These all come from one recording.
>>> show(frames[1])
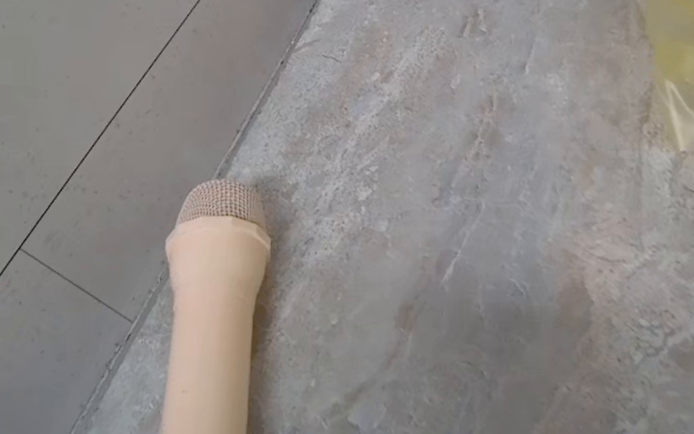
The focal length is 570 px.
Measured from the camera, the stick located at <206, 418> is 9.6 inches away.
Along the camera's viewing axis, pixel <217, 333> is 10.4 inches out.
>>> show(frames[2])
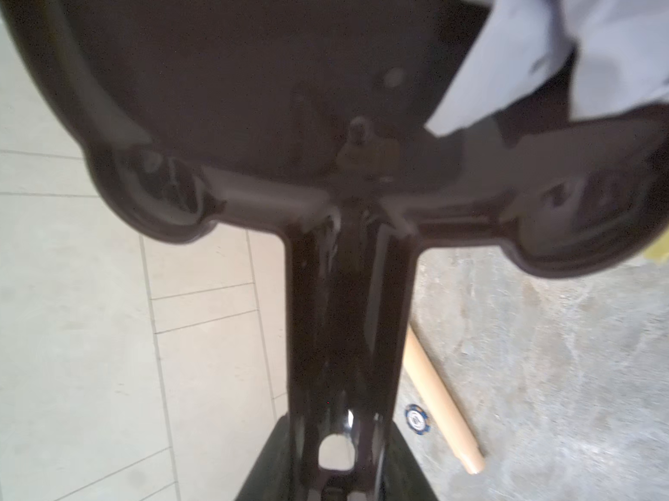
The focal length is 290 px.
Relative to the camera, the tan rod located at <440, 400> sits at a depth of 14.3 inches.
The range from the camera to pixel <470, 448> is 13.6 inches.
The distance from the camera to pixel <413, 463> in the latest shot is 2.5 inches.
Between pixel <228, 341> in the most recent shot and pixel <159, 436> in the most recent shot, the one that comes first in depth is pixel <159, 436> in the most recent shot.
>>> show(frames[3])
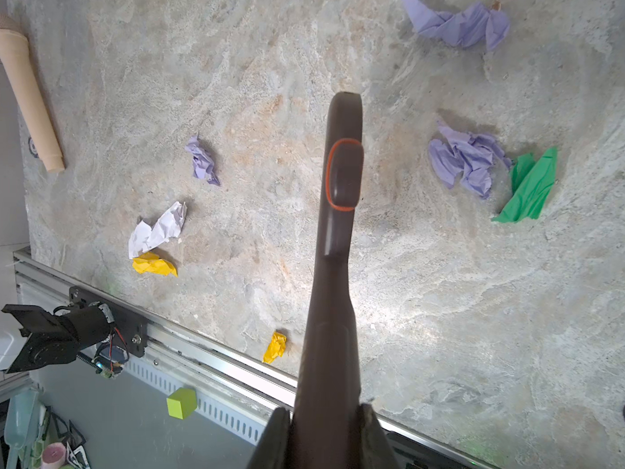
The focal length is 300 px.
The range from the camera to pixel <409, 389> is 13.1 inches.
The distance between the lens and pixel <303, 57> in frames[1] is 16.2 inches.
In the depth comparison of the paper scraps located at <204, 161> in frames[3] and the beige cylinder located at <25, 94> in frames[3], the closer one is the paper scraps.
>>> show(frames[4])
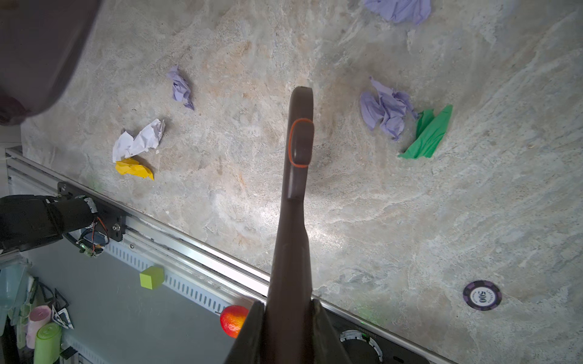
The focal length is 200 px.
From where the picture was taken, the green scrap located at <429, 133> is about 9.3 inches away.
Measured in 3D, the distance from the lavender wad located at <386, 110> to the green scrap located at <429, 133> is 2.2 inches.
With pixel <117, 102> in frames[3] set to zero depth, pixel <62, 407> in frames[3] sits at 7.6 inches.
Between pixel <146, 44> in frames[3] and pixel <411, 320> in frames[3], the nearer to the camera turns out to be pixel <411, 320> in frames[3].
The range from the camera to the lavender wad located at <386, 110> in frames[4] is 10.0 inches.
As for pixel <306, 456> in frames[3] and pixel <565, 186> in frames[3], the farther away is pixel <565, 186> in frames[3].
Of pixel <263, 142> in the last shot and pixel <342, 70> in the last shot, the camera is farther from pixel <263, 142> in the last shot.
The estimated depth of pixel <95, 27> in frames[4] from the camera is 14.7 inches.
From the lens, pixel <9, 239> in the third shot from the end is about 10.5 inches away.
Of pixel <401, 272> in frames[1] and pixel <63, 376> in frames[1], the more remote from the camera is pixel <63, 376> in frames[1].
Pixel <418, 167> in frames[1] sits 12.2 inches from the camera.
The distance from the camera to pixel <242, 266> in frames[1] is 11.0 inches.
